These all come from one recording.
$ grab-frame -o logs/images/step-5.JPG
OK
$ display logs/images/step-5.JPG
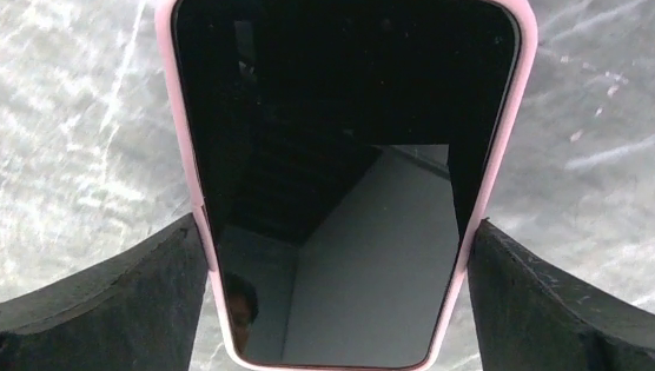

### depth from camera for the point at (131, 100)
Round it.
About 5 inches.

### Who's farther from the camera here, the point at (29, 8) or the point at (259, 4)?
The point at (29, 8).

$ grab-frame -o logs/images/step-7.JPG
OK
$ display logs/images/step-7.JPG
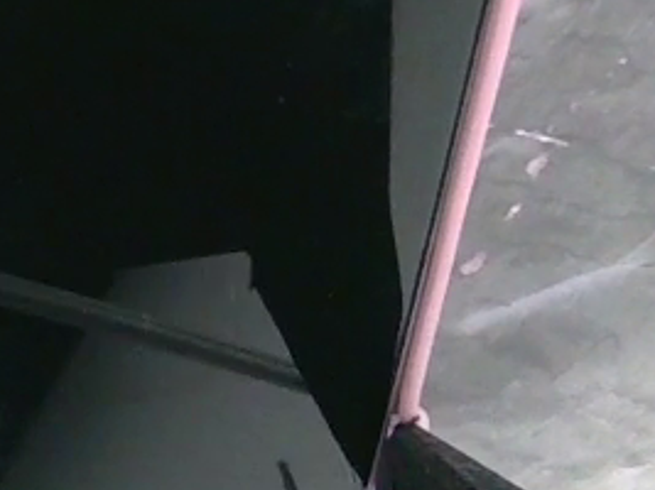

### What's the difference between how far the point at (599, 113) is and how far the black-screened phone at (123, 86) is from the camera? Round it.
About 1 inch.

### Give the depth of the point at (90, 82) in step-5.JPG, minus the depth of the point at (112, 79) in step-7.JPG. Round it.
1 inch.

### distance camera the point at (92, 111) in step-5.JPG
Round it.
About 6 inches.

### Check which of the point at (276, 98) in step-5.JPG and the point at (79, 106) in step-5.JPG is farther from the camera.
The point at (79, 106) in step-5.JPG.

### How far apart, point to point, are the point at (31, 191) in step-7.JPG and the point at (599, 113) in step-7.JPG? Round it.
About 3 inches.

